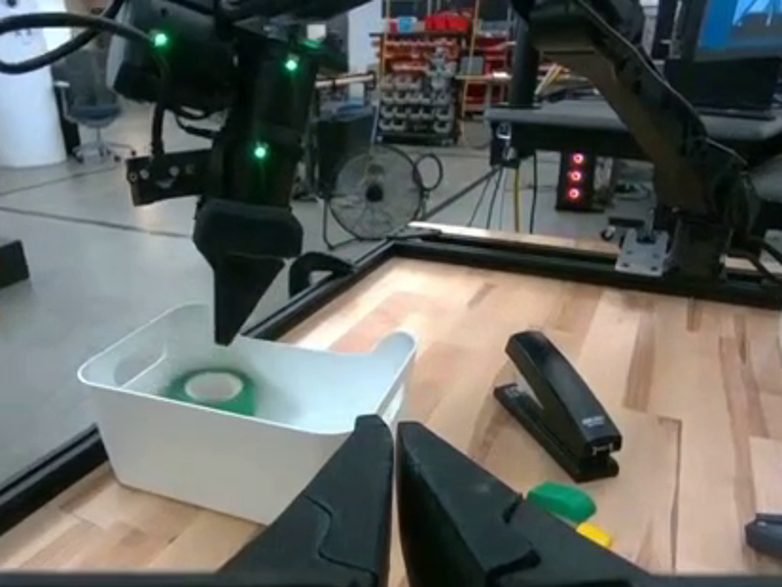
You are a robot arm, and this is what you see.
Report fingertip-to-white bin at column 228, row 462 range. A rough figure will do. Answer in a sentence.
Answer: The white bin at column 228, row 462 is located 26 cm from the end effector's fingertips.
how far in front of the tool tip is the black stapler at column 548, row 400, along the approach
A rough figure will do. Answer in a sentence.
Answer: Along where the gripper points, the separation between its tips and the black stapler at column 548, row 400 is 30 cm.
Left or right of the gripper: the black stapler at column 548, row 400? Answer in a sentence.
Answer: To grasp the black stapler at column 548, row 400, the jaws have to slide right.
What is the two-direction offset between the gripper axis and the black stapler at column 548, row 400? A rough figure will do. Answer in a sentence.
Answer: The in-plane displacement from the gripper axis to the black stapler at column 548, row 400 amounts to 14 cm right and 13 cm down.
